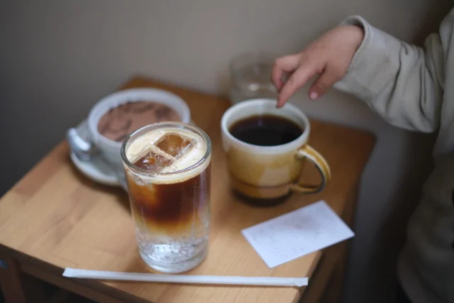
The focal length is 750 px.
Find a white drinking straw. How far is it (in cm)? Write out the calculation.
Position in the image: (186, 278)
Edge pixels: (63, 274), (306, 282)
Size in the image = sqrt((306 - 63)^2 + (282 - 274)^2) = 243 px
True size ≈ 20.7 cm
Depth = focal length * true size / size in the image = 750 * 20.7 / 243 = 63.9 cm
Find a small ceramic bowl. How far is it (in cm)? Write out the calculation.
Position in the image: (124, 98)
Edge pixels: (91, 136), (174, 94)
Size in the image = sqrt((174 - 91)^2 + (136 - 94)^2) = 93 px
True size ≈ 9.9 cm
Depth = focal length * true size / size in the image = 750 * 9.9 / 93 = 79.8 cm
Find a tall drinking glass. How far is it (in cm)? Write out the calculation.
Position in the image: (169, 193)
Edge pixels: (164, 123), (175, 271)
Size in the image = sqrt((175 - 164)^2 + (271 - 123)^2) = 148 px
True size ≈ 12.3 cm
Depth = focal length * true size / size in the image = 750 * 12.3 / 148 = 62.3 cm
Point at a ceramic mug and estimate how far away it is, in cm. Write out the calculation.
Position in the image: (270, 161)
Edge pixels: (228, 110), (303, 192)
Size in the image = sqrt((303 - 228)^2 + (192 - 110)^2) = 111 px
True size ≈ 10.3 cm
Depth = focal length * true size / size in the image = 750 * 10.3 / 111 = 69.6 cm
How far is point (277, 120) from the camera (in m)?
0.724
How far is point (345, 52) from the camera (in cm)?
69.8
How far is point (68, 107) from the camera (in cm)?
100.4
